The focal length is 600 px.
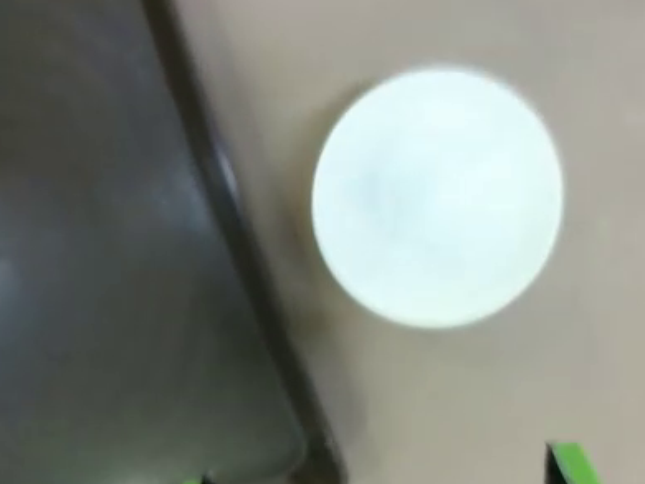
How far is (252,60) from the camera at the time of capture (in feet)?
0.935

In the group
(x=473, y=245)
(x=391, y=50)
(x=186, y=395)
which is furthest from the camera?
(x=186, y=395)

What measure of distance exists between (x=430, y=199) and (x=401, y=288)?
0.135ft

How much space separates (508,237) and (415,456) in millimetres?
151

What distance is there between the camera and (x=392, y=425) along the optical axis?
1.075 feet

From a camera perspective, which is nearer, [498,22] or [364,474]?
[498,22]

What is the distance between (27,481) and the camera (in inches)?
12.80

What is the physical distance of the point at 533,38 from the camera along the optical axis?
28.8cm

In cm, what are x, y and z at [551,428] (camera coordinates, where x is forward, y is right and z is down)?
(33.5, 13.8, 11.4)

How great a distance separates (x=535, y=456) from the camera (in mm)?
338

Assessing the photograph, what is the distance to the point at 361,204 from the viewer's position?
25.3 centimetres

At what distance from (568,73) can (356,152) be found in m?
0.135

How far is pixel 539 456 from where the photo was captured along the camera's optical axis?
1.110 ft

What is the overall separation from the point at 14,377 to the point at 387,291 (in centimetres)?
22.0

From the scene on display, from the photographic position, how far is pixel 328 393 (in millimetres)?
322

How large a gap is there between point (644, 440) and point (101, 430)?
341mm

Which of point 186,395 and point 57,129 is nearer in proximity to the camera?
point 57,129

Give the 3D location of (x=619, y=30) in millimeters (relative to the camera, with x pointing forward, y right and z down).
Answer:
(288, 162, -117)

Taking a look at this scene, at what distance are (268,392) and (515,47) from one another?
0.226 meters

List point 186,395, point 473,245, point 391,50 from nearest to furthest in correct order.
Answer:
point 473,245, point 391,50, point 186,395

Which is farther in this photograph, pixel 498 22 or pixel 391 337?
pixel 391 337

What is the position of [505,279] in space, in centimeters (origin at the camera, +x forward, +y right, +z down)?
(26.2, 8.2, 1.7)

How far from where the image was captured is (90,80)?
0.280m
